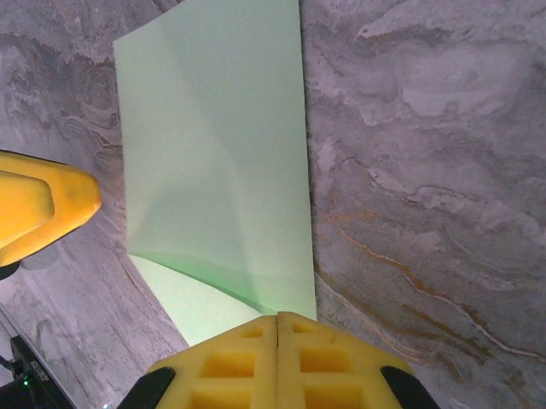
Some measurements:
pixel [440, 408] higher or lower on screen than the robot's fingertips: lower
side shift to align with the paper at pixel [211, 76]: 24 millimetres to the left
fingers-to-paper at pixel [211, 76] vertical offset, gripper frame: 63 millimetres up
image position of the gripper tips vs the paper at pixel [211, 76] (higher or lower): lower
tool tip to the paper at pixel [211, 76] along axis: 62 millimetres
